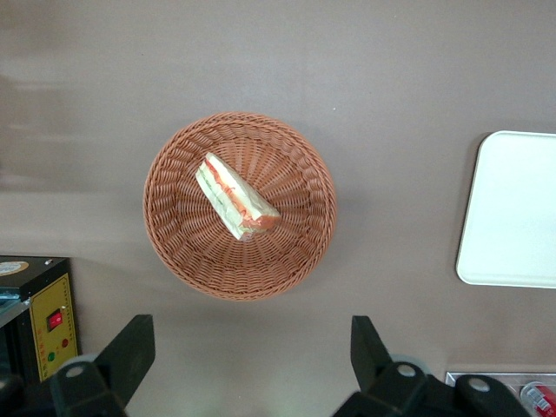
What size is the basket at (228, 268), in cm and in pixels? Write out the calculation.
Real span ≈ 29.1 cm
Edges: (171, 138), (307, 274)
Apparent span = √((307 − 171)² + (274 − 138)²) = 192 px
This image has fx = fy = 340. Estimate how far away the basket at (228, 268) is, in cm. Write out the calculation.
Distance = focal length × real span / apparent span = 340 × 29.1 / 192 = 51.5 cm
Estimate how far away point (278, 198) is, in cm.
54.9
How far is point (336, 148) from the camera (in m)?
0.546
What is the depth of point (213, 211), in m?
0.546
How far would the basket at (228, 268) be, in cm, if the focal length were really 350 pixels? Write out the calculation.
Distance = focal length × real span / apparent span = 350 × 29.1 / 192 = 53.0 cm
